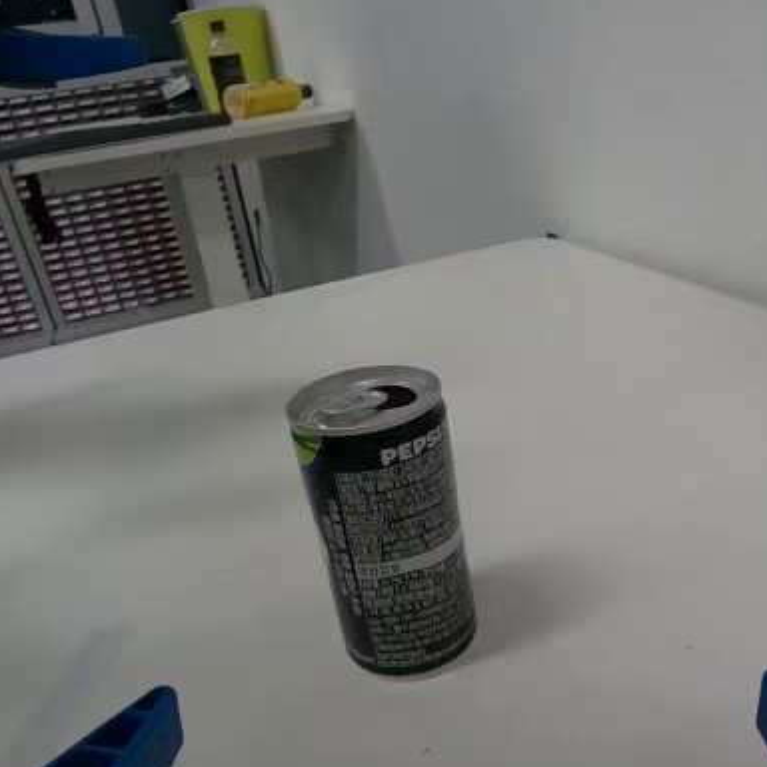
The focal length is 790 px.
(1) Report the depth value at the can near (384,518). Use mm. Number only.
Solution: 257
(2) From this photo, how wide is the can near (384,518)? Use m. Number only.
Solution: 0.049
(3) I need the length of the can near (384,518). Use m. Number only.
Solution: 0.113
